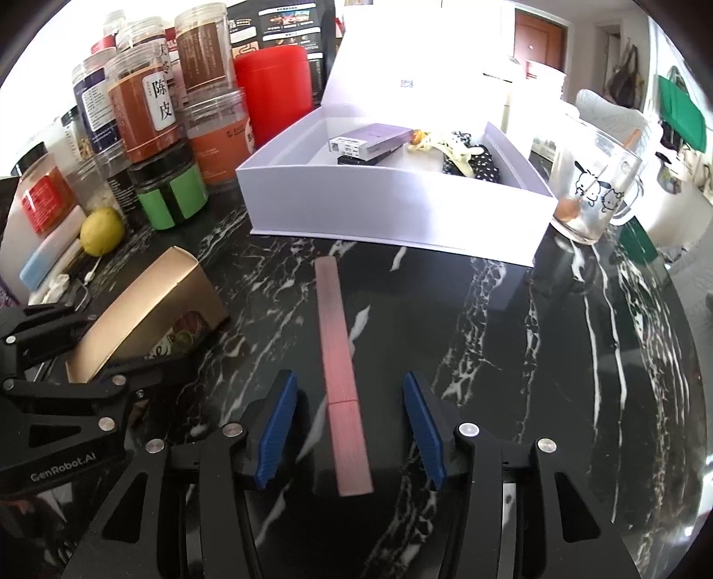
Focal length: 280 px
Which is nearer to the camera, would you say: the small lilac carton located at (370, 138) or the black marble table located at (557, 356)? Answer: black marble table
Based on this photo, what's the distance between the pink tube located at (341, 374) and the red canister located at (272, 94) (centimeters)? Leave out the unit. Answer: 30.3
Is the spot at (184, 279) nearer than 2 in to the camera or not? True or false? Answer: false
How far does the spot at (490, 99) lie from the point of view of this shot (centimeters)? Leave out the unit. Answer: 28.4
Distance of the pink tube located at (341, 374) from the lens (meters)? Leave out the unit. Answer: 0.131
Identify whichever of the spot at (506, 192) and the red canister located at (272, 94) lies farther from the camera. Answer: red canister located at (272, 94)
